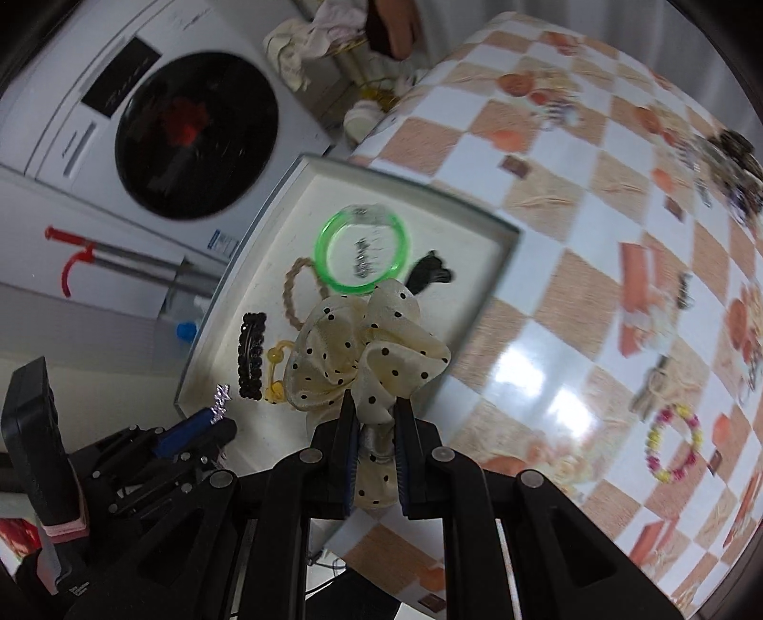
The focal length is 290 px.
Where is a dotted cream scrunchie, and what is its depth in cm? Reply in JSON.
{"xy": [387, 354], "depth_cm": 10.3}
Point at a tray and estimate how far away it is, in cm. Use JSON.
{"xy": [475, 244], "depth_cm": 20.9}
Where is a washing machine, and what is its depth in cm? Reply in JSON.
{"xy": [173, 160], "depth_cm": 52.2}
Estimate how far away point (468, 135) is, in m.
0.22
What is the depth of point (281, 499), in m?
0.06
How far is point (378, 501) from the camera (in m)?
0.12
